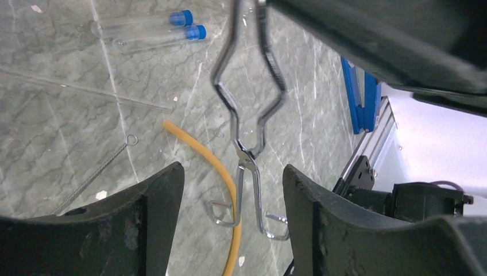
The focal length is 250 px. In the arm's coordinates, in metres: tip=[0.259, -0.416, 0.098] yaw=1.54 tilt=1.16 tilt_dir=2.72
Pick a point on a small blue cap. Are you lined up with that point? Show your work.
Small blue cap: at (195, 31)
Going straight down, the gripper lands at: (167, 168)
Error right in the image ≈ 0.011 m
Error up in the image ≈ 0.123 m
Image right, in the arm's axes = (cos(yaw), sin(yaw)) = (cos(1.54), sin(1.54)) = (0.031, 1.000)
Image up, in the arm's axes = (-sin(yaw), cos(yaw)) = (-1.000, 0.031)
Move = error right × image right + error up × image up = 0.011 × (0.031, 1.000) + 0.123 × (-1.000, 0.031) = (-0.123, 0.015) m
New position = tip + move = (0.259, -0.416) + (-0.123, 0.015) = (0.136, -0.401) m
Distance to move = √((-0.123)² + 0.015²) = 0.124 m
Lined up (within 0.02 m)? 0.124 ≥ 0.02, so no
